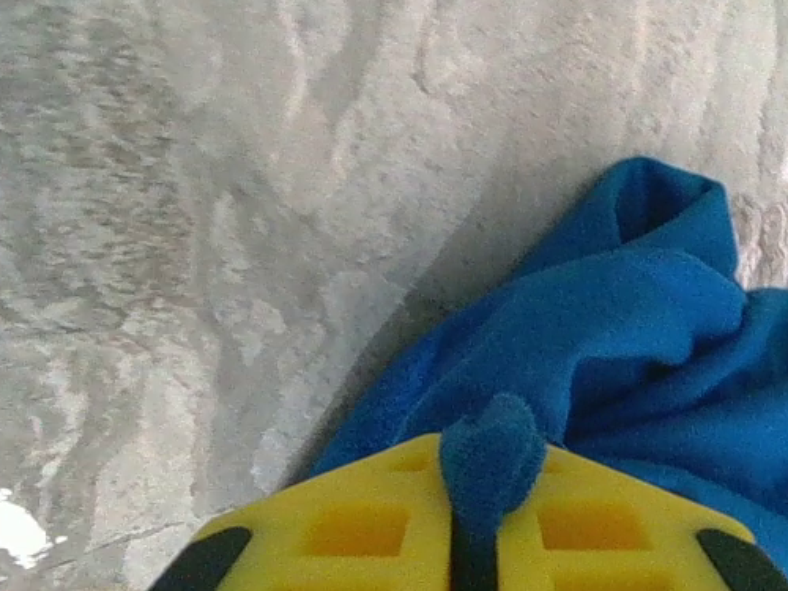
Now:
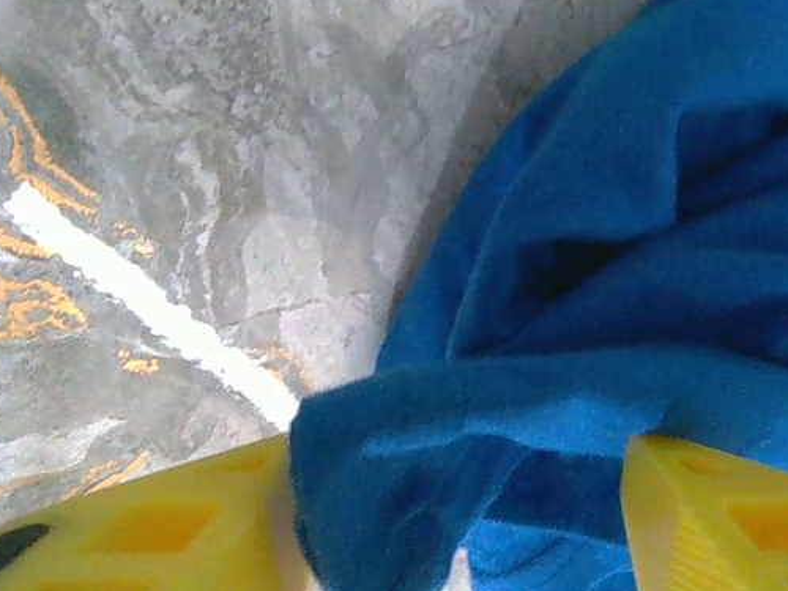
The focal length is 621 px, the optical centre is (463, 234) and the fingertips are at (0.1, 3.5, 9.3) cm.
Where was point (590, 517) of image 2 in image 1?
out of view
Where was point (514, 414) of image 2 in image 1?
out of view
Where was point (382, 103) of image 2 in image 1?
[290, 316]
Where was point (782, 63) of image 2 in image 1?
[660, 327]
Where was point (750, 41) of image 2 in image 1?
[636, 307]
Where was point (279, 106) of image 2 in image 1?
[179, 321]
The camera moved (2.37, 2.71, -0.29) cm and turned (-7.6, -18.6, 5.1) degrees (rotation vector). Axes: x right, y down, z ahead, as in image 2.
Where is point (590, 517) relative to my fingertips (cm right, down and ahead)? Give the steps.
Match in image 1: out of view, so can't triangulate
Estimated depth ≈ 10.1 cm
Right of the camera = (x − centre x) × depth / focal length = (590 − 463) × 10.1 / 621 = 2.1 cm
Down from the camera = (y − centre y) × depth / focal length = (517 − 234) × 10.1 / 621 = 4.6 cm
Offset = (right, down, depth) − fingertips = (2.1, 4.6, 10.1) − (0.1, 3.5, 9.3) = (2.0, 1.1, 0.8) cm
Would closing now pinch that exact spot? maybe
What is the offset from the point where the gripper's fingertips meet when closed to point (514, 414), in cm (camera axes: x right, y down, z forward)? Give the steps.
Match in image 1: out of view, so can't triangulate
Estimated depth ≈ 7.8 cm
Right of the camera = (x − centre x) × depth / focal length = (514 − 463) × 7.8 / 621 = 0.6 cm
Down from the camera = (y − centre y) × depth / focal length = (414 − 234) × 7.8 / 621 = 2.3 cm
Offset = (right, down, depth) − fingertips = (0.6, 2.3, 7.8) − (0.1, 3.5, 9.3) = (0.5, -1.2, -1.5) cm
Would closing now pinch that exact spot? maybe
